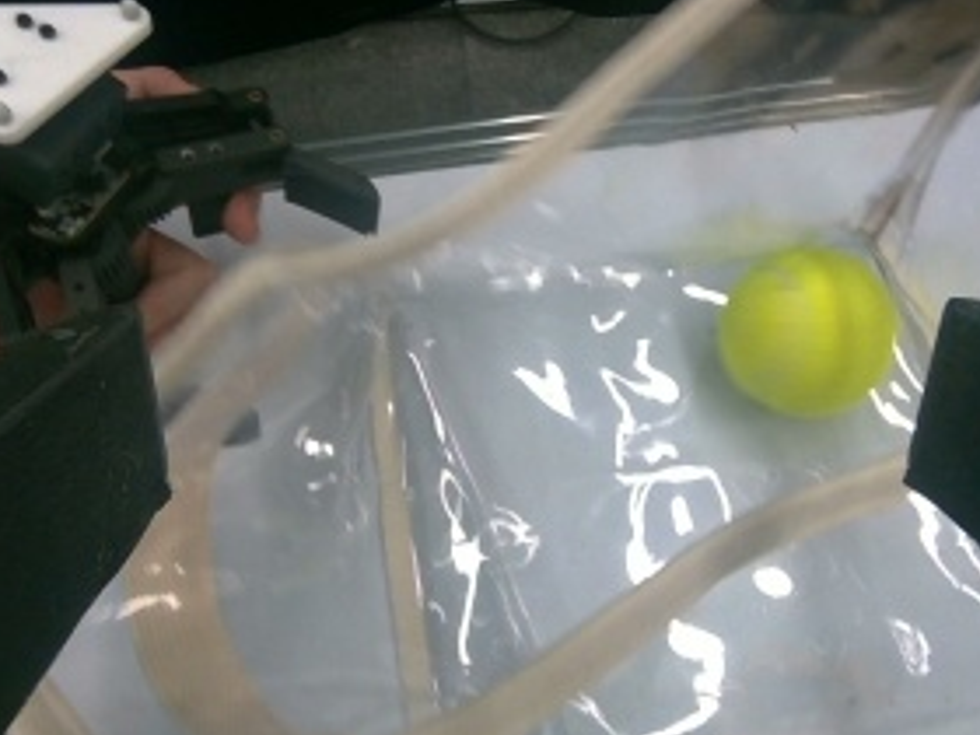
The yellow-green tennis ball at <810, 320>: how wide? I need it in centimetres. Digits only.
6.8
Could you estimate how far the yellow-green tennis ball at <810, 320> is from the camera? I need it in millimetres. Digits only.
282
